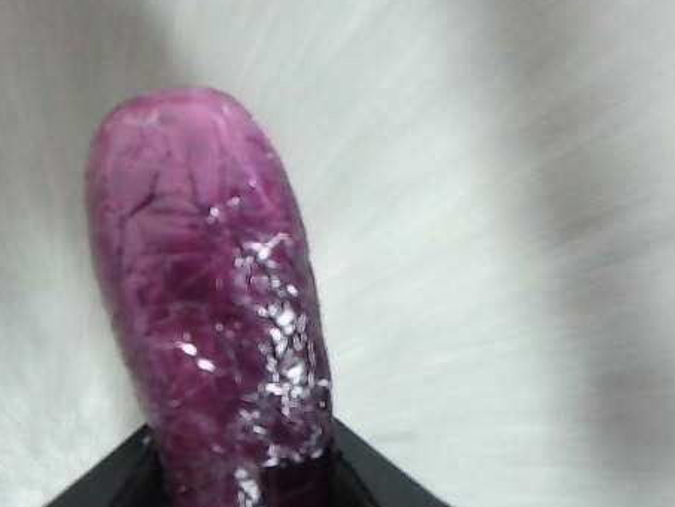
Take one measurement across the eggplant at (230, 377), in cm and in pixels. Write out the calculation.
Physical span ≈ 3.0 cm
Edge pixels: (139, 396), (326, 359)
Apparent span = sqrt((326 - 139)^2 + (396 - 359)^2) = 191 px
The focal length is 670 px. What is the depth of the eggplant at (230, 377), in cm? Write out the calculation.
Depth = focal length * physical span / apparent span = 670 * 3.0 / 191 = 10.5 cm
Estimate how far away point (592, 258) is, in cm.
28.0
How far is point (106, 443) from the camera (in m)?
0.231
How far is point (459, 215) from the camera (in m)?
0.268
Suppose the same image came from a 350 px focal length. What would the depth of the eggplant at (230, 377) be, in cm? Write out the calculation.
Depth = focal length * physical span / apparent span = 350 * 3.0 / 191 = 5.5 cm
